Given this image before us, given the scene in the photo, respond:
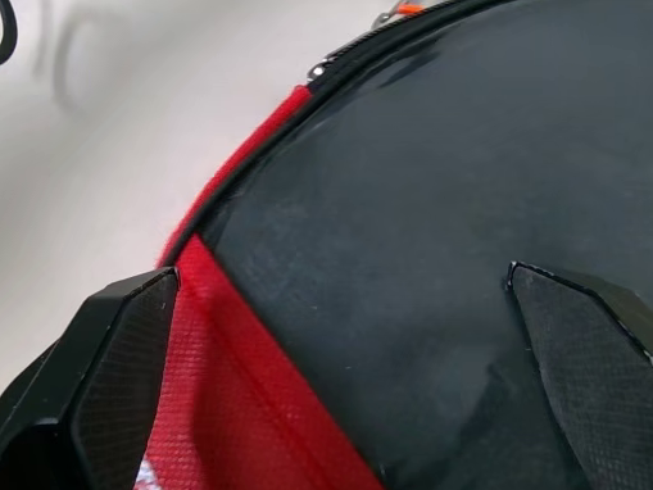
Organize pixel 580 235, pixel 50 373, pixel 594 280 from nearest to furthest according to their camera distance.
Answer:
pixel 50 373 → pixel 594 280 → pixel 580 235

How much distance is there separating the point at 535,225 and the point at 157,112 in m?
0.12

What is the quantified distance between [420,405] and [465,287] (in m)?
0.03

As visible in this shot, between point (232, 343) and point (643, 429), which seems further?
point (232, 343)

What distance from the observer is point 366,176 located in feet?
0.39

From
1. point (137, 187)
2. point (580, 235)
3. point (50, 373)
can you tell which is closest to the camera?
point (50, 373)

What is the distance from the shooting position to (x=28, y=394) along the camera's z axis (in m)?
0.06

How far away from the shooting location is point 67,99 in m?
0.17

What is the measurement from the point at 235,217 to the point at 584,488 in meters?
0.09

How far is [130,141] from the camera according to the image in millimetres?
154

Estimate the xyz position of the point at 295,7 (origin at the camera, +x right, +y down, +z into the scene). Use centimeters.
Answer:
(-1.1, -8.3, 17.5)

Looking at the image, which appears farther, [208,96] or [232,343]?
[208,96]

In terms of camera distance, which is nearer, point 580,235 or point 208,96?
point 580,235

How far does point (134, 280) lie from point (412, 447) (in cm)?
6.1

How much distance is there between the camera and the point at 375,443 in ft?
0.33

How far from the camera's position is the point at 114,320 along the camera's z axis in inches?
2.78

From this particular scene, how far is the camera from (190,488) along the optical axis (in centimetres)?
9.4

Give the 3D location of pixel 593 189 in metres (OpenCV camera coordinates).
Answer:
(0.059, -0.012, 0.116)

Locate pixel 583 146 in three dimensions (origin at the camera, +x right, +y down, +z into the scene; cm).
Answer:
(5.9, -2.3, 12.0)

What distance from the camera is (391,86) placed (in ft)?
0.42

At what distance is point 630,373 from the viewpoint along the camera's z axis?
0.07 metres

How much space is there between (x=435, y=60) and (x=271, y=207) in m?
0.06

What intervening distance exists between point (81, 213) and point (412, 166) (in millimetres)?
94
